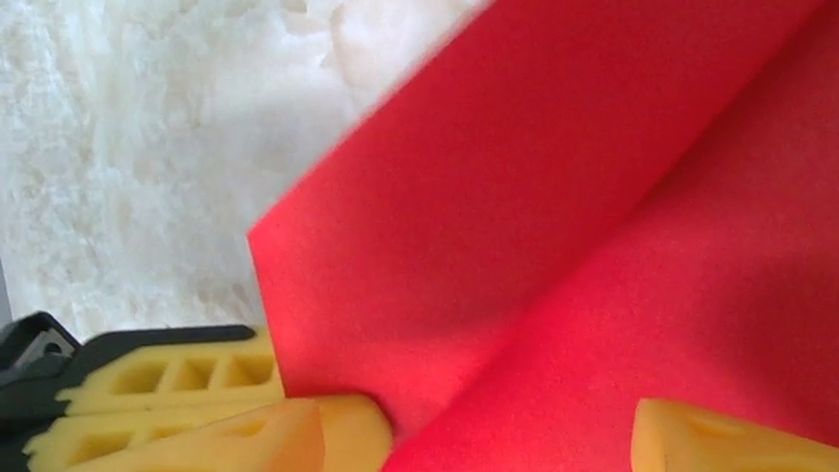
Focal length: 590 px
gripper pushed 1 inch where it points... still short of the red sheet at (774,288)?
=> Nope.
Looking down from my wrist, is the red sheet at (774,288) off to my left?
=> Nope.
